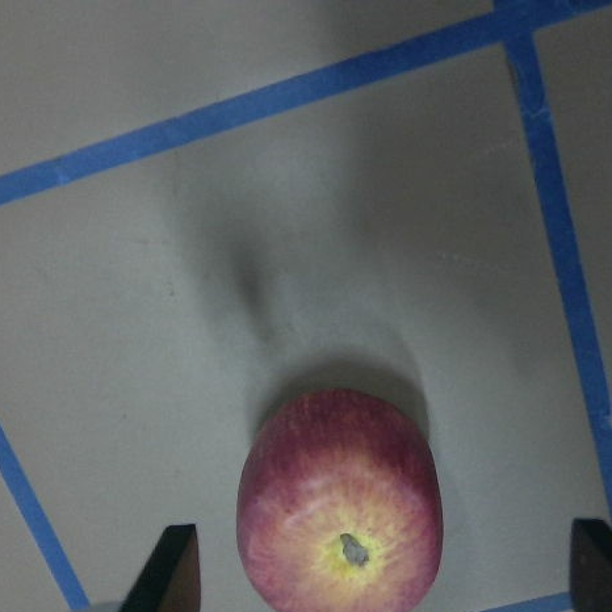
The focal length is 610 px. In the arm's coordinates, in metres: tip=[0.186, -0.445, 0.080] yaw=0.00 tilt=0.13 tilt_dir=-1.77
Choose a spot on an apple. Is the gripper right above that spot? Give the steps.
Apple: at (339, 522)
Spot straight below the gripper: (376, 477)
Error right in the image: about -0.011 m
Error up in the image: about -0.013 m
Image right, in the arm's axes = (cos(yaw), sin(yaw)) = (cos(0.00), sin(0.00)) = (1.000, 0.000)
Image up, in the arm's axes = (-sin(yaw), cos(yaw)) = (0.000, 1.000)
Move = error right * image right + error up * image up = -0.011 * (1.000, 0.000) + (-0.013) * (0.000, 1.000) = (-0.011, -0.013) m
Target = tip + move = (0.186, -0.445) + (-0.011, -0.013) = (0.175, -0.458) m
Length of the move = sqrt((-0.011)^2 + (-0.013)^2) = 0.017 m
Lined up (within 0.02 m)? 0.017 < 0.02, so yes
